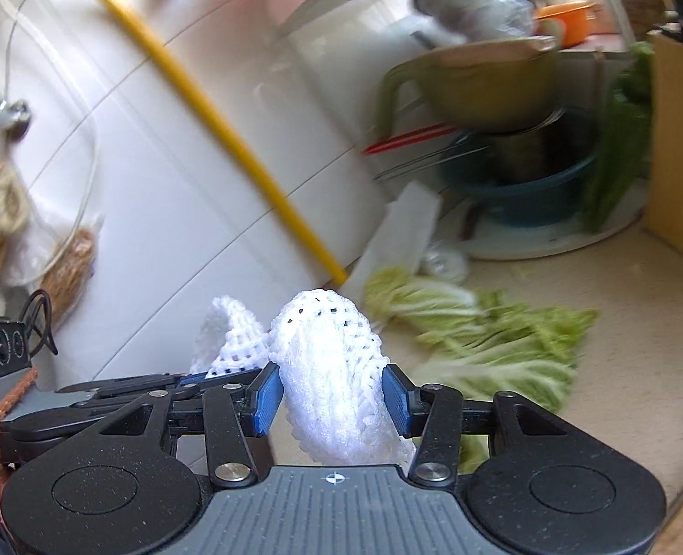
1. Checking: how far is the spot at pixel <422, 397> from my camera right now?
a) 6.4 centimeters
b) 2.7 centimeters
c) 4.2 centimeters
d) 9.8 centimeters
d
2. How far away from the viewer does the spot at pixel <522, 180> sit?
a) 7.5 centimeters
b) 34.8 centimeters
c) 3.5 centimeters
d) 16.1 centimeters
b
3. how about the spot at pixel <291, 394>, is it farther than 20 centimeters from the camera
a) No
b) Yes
a
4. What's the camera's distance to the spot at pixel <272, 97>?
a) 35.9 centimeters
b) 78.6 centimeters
a
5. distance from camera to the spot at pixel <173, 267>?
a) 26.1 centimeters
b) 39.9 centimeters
b
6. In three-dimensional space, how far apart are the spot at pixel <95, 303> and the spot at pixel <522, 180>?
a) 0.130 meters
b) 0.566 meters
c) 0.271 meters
b
